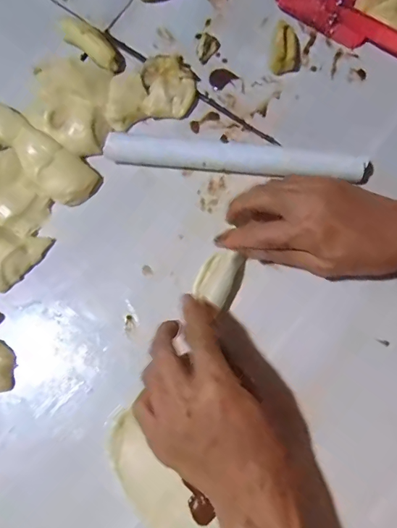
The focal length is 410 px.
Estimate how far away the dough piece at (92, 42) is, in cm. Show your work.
Edges: (61, 19), (124, 67)
Real span ~ 7.8 cm
Span in pixels = sqrt((124 - 61)**2 + (67 - 19)**2) = 79 px
Depth = focal length * real span / span in pixels = 410 * 7.8 / 79 = 40.5 cm
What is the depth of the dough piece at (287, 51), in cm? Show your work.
Edges: (281, 20), (281, 75)
Real span ~ 5.3 cm
Span in pixels = 75 - 20 = 55 px
Depth = focal length * real span / span in pixels = 410 * 5.3 / 55 = 39.5 cm
